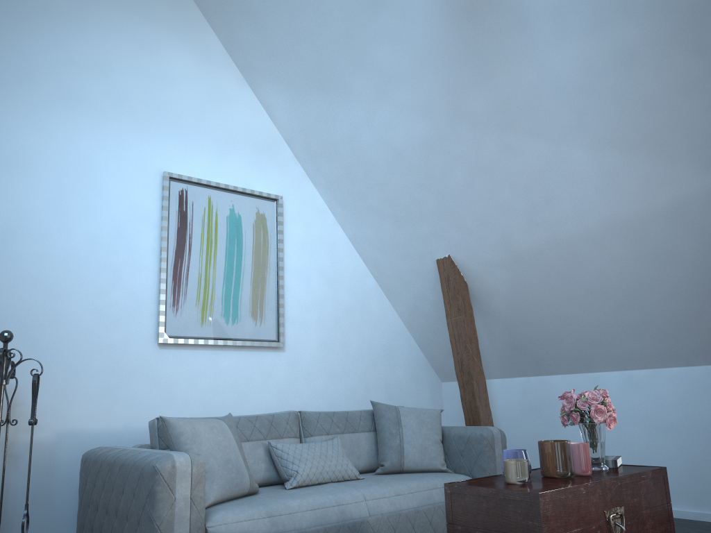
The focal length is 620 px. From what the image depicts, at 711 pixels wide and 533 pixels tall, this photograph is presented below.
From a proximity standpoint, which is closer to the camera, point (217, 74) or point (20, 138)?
point (20, 138)

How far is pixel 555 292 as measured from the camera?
430 cm

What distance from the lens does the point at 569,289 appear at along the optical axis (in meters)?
4.22

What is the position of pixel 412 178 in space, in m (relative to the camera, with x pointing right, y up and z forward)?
(0.42, 0.64, 4.46)

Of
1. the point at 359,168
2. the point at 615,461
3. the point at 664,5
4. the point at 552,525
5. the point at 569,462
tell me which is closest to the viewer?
the point at 552,525

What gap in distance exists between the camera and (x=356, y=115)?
4.43 metres

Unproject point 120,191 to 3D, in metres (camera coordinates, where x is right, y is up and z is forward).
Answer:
(-1.55, 0.50, 4.07)

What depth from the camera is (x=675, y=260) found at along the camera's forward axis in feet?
12.0

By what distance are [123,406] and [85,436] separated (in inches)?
10.8

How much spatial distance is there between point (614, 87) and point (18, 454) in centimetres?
382

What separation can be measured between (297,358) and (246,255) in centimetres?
88

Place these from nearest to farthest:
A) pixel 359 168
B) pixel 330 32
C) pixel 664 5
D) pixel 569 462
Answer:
pixel 569 462 < pixel 664 5 < pixel 330 32 < pixel 359 168

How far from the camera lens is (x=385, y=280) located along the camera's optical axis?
529 cm

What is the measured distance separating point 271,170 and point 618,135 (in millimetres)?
2582

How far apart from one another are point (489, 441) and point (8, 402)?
111 inches

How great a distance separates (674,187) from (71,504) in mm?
3846

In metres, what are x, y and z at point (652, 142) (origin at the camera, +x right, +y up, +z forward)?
(1.61, 0.67, 3.34)

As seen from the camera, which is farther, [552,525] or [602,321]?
[602,321]

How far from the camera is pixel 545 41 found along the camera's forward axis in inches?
132

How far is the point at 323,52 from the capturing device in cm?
428

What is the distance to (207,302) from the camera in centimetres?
428

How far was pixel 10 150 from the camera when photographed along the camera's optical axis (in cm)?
369
